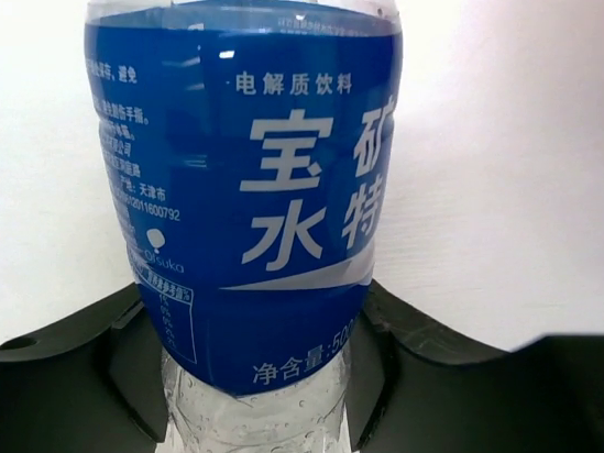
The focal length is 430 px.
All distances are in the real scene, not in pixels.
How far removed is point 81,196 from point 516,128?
8.82 inches

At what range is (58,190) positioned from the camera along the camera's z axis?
22.0cm

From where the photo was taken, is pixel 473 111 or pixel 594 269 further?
pixel 594 269

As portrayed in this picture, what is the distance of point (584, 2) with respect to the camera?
0.647 ft

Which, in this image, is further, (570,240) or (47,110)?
(570,240)

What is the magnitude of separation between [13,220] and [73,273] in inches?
1.67

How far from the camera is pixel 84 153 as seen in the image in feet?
0.700

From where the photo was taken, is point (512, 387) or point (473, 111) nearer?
point (512, 387)

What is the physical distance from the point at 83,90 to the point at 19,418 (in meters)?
0.191

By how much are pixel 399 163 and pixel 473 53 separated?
0.198 feet

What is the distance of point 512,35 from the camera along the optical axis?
0.201 meters

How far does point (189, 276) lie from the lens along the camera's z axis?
71 millimetres

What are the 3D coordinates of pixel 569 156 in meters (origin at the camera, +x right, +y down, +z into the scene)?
(0.134, -0.035, 0.222)

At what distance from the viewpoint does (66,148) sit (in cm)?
21.2

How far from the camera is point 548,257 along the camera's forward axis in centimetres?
24.0

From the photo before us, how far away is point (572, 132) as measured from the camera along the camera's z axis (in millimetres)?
217

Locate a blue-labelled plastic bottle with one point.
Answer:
(246, 169)

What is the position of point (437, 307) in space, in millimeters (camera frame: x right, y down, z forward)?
(76, 45, 248)
